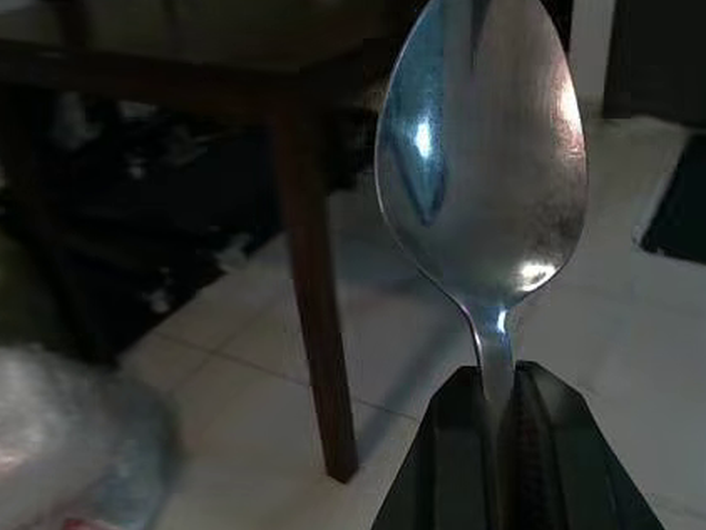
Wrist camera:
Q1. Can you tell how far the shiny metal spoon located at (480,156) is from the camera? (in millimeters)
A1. I'd estimate 118mm.

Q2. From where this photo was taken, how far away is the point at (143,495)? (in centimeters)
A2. Its depth is about 110cm.

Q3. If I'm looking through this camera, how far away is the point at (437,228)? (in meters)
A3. Maybe 0.12m.

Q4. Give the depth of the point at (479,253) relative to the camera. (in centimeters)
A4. It's roughly 12cm from the lens.

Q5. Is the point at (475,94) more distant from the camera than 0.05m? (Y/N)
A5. Y

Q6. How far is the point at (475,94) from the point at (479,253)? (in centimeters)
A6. About 3cm apart.

